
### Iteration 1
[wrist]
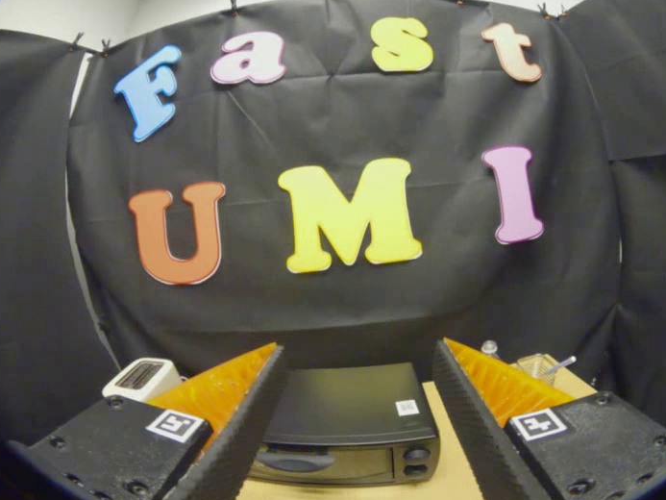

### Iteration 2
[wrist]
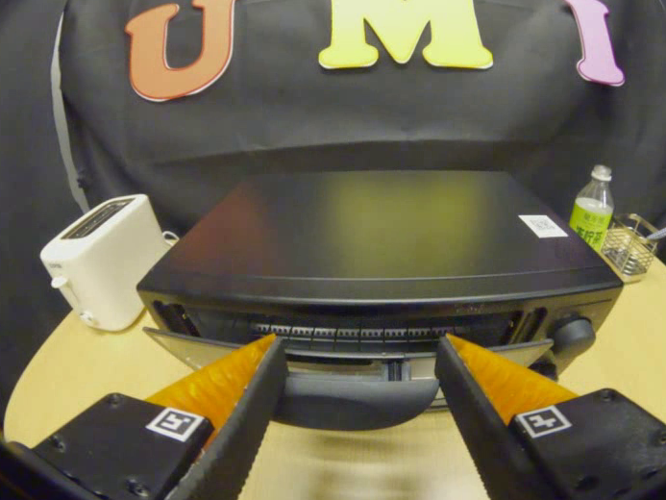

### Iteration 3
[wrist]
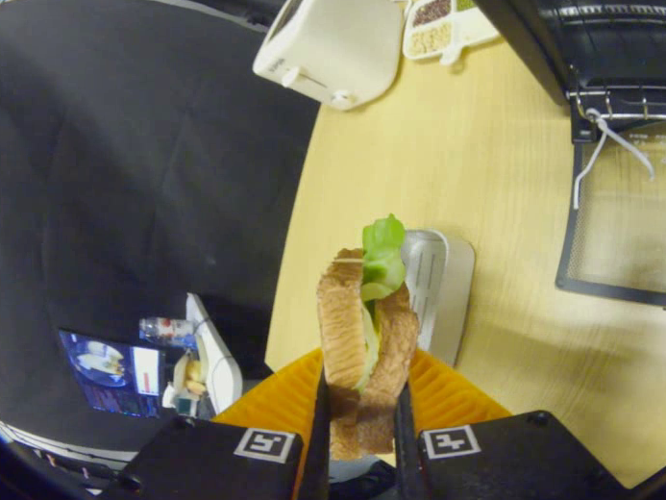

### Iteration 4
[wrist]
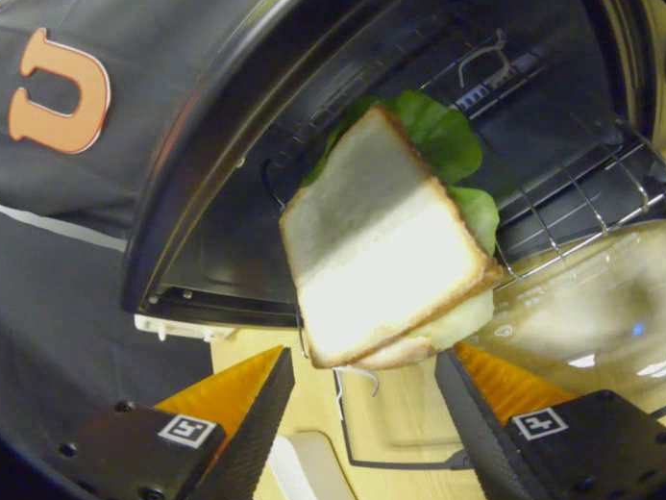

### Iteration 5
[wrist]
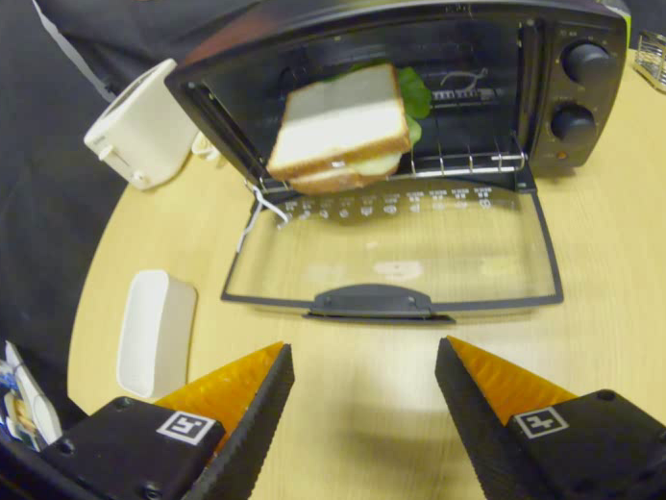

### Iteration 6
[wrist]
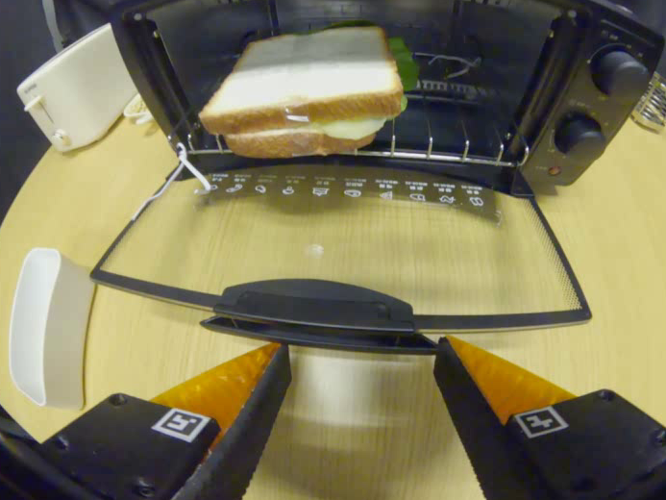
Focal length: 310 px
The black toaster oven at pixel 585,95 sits 109 millimeters from the camera.
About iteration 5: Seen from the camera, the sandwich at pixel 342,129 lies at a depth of 202 millimeters.
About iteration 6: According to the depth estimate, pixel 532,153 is 166 millimeters from the camera.
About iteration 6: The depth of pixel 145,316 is 204 millimeters.
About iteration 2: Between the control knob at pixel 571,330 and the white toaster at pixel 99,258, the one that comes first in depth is the control knob.
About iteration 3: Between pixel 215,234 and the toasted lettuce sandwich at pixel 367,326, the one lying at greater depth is pixel 215,234.
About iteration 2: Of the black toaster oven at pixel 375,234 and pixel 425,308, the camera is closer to pixel 425,308.
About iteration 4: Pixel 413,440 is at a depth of 209 millimeters.
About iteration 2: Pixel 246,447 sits 82 millimeters from the camera.
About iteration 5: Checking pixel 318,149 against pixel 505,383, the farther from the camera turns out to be pixel 318,149.
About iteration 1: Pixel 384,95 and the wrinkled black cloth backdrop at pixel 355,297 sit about 615 millimeters from each other.
